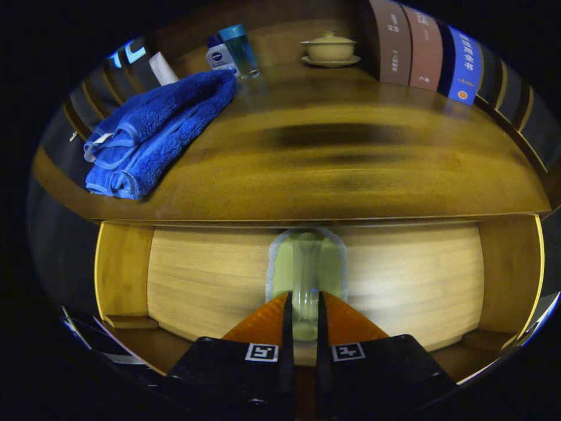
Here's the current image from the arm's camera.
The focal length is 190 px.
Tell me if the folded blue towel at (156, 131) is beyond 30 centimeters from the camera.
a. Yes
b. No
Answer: b. No
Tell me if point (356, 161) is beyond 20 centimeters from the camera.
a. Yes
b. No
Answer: b. No
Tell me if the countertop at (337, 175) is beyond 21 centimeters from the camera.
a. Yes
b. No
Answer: b. No
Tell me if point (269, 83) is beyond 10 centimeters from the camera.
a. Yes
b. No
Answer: a. Yes
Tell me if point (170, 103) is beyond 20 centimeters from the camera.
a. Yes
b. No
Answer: b. No
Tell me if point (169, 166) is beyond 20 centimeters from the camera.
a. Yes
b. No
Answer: b. No
